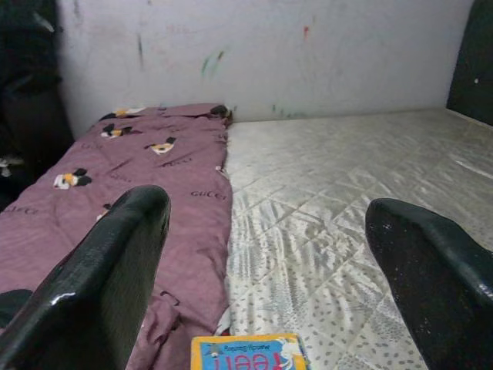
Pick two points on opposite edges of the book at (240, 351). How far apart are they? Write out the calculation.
True span: about 16.0 cm
Edge pixels: (192, 351), (303, 351)
Apparent span = 303 - 192 = 111 px
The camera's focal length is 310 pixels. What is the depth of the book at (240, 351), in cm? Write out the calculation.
Distance = focal length * true span / apparent span = 310 * 16.0 / 111 = 44.7 cm
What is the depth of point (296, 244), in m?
0.68
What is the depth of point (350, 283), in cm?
57.1
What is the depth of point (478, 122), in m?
1.30
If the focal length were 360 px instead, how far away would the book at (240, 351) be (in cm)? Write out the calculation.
Distance = focal length * true span / apparent span = 360 * 16.0 / 111 = 51.9 cm
